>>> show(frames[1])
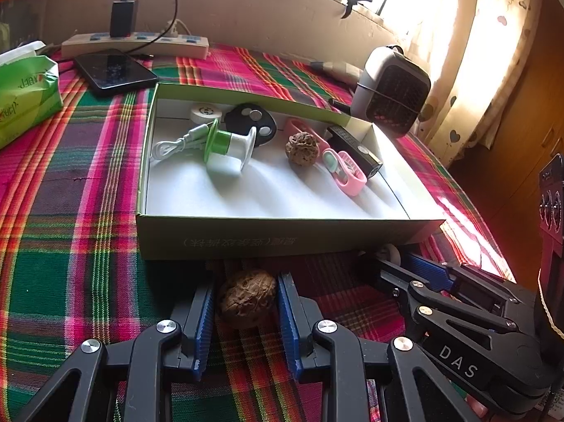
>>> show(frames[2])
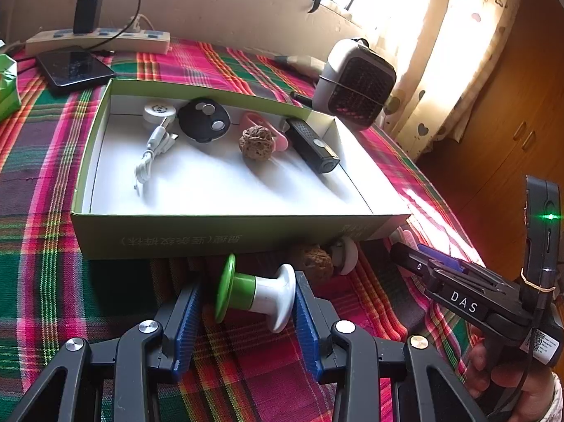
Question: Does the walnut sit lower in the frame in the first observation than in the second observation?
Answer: Yes.

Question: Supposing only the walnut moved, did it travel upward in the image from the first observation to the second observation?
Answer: Yes.

